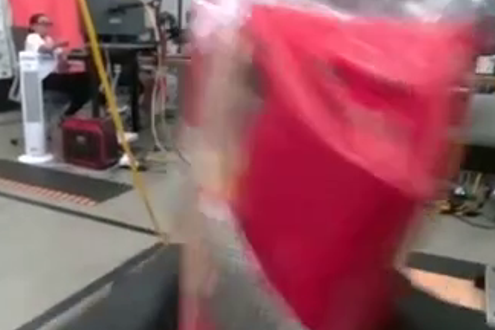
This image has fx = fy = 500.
sideways and up-down fingertip shift to the popcorn bag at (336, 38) ... Right 0.9 centimeters, then up 5.1 centimeters.
